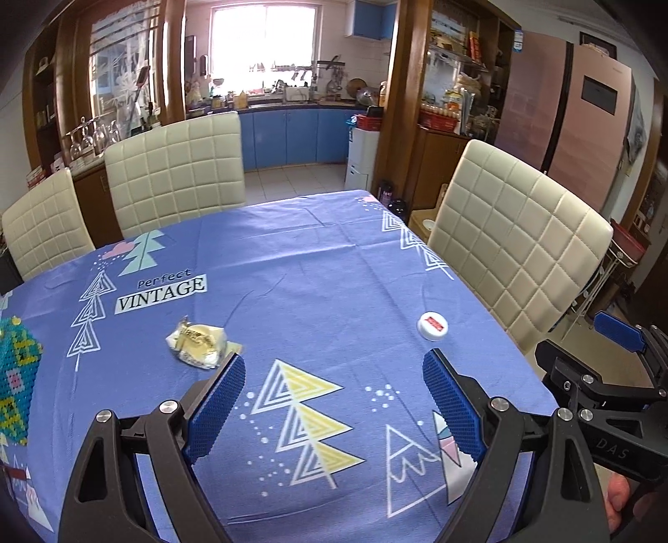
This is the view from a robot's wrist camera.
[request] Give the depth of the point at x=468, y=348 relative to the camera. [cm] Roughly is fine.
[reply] 30
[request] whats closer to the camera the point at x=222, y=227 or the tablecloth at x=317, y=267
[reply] tablecloth at x=317, y=267
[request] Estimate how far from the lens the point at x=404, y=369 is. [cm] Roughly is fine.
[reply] 27
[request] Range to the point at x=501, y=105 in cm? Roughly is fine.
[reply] 146
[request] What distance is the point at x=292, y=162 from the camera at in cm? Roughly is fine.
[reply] 284
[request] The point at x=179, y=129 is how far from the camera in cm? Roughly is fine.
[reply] 47
